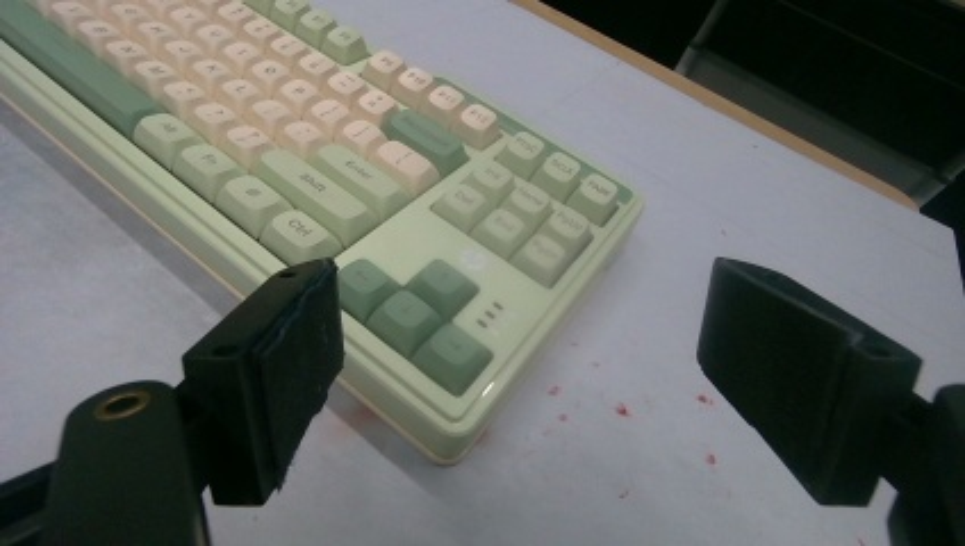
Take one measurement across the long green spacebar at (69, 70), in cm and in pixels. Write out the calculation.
Real span ≈ 1.8 cm
Edges: (59, 85), (85, 50)
Apparent span = √((85 − 59)² + (85 − 50)²) = 44 px
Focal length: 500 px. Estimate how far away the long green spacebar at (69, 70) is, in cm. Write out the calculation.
Depth = focal length × real span / apparent span = 500 × 1.8 / 44 = 20.5 cm
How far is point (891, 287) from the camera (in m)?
0.301
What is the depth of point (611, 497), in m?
0.165
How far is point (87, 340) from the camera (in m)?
0.154
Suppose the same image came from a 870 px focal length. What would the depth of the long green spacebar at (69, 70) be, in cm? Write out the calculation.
Depth = focal length × real span / apparent span = 870 × 1.8 / 44 = 35.6 cm
